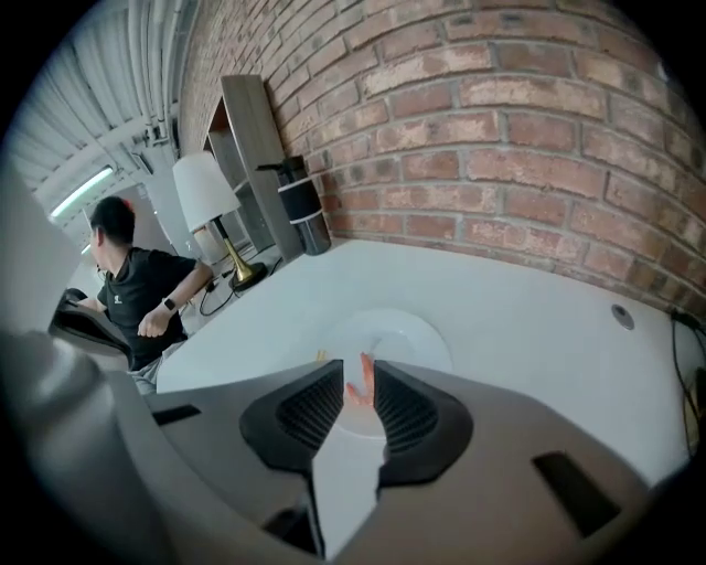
[INFO] range to the shrimp seen at [367, 382] (centimeters): 15.3
[INFO] range to the plate seen at [403, 328] (centimeters): 19.5
[INFO] range to point [270, 348] (centimeters): 22.0
[INFO] range to point [448, 192] (centimeters): 25.6
[INFO] range to point [359, 151] (centimeters): 30.7
[INFO] range to point [319, 265] (centimeters): 39.2
[INFO] farther-by point [258, 216] vs point [416, 242] (centimeters): 25.2
[INFO] point [482, 205] z-depth (centimeters): 23.1
